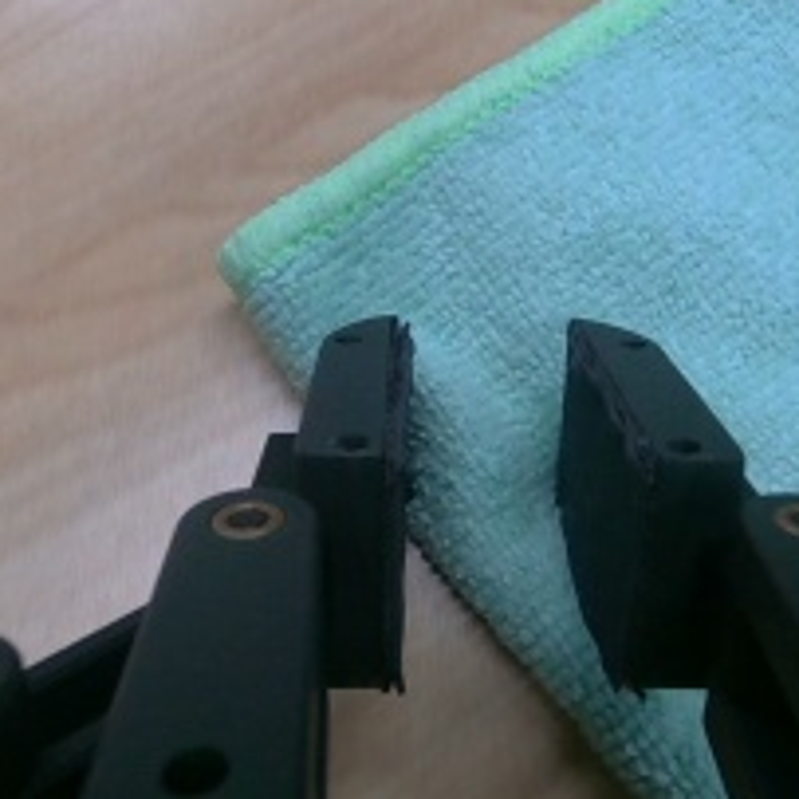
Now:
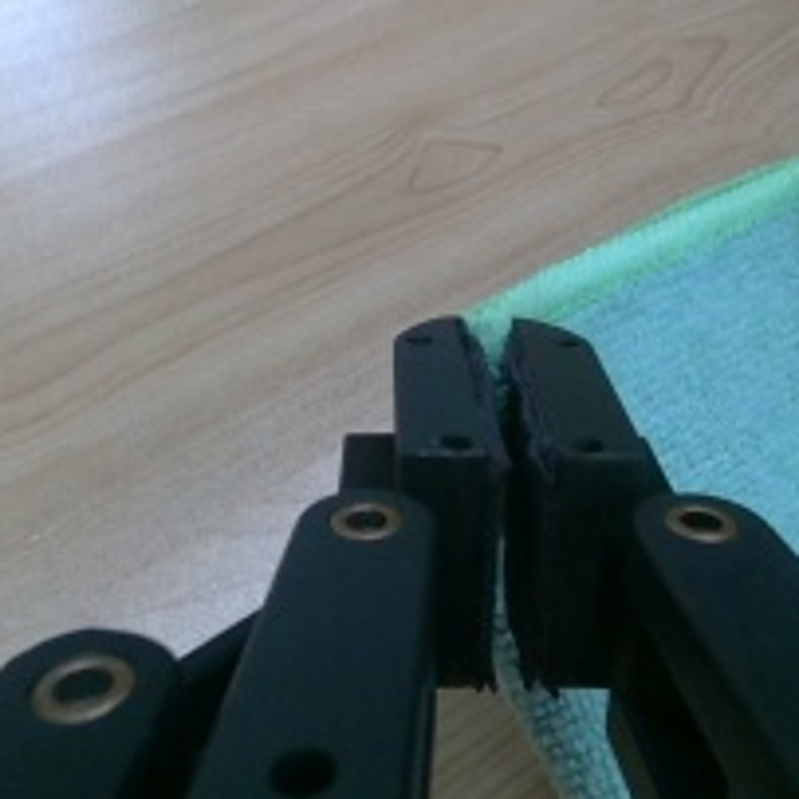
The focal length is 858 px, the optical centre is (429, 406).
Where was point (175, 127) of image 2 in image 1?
out of view
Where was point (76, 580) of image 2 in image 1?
[2, 270]
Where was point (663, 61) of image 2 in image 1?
out of view
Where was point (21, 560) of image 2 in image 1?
out of view
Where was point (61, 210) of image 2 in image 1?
out of view
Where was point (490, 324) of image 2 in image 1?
moved
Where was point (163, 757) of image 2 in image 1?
on the gripper
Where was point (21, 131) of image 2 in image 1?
out of view
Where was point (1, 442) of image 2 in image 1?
out of view
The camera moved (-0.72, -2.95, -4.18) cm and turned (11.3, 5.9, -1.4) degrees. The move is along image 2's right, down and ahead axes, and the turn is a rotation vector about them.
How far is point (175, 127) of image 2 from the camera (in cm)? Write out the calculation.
Match in image 1: out of view, so can't triangulate
Estimated depth ≈ 21.7 cm
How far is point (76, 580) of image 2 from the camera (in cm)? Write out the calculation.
Match in image 1: (2, 270)
Lens distortion: small
Without the rotation = (2, 270) rotated by (-11.3, -5.9, 1.4) degrees = (-106, 426)
Shift in x = -106 - 76 = -182 px
Pixels from centre = -106 - 429 = -535 px
Depth = (focal length × move right - pixels from centre × move ahead) / shift = (858 × (-0.72) - (-535) × (-4.18)) / (-182) = (-617.76 - 2236.3) / (-182) = -2854.06 / (-182) = 15.7 cm
